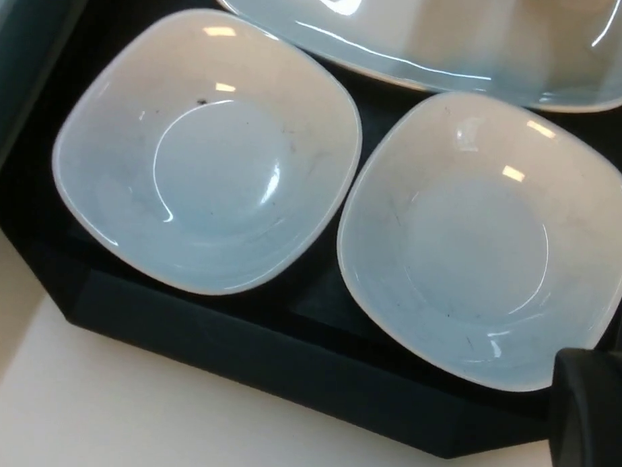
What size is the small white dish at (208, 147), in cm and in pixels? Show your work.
Real span: about 12.6 cm
Edge pixels: (127, 263), (290, 46)
Span in the image = sqrt((290 - 127)^2 + (263 - 46)^2) = 271 px
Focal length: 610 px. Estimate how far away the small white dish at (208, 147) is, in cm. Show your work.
Distance = focal length * real span / span in the image = 610 * 12.6 / 271 = 28.4 cm
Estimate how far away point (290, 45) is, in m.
0.29
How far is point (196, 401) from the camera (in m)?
0.27
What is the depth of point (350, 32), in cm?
31.9
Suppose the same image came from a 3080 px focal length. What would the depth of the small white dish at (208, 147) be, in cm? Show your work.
Distance = focal length * real span / span in the image = 3080 * 12.6 / 271 = 143.2 cm
